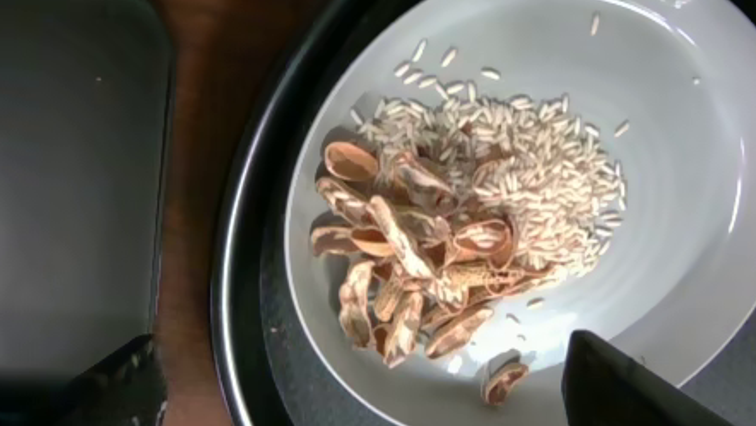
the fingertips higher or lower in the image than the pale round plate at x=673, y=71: lower
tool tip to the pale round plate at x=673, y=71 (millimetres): 164
